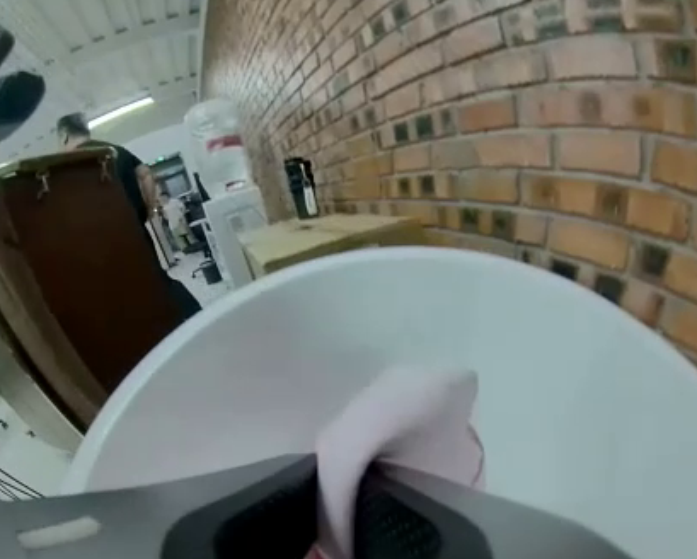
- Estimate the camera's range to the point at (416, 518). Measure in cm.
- around 5.2 centimeters
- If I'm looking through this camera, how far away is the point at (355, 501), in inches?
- around 3.0 inches
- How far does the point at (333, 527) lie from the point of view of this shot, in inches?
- around 2.9 inches
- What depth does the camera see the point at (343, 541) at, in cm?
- around 7.2 centimeters
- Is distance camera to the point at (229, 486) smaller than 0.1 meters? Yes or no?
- yes
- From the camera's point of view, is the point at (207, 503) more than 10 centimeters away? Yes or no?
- no
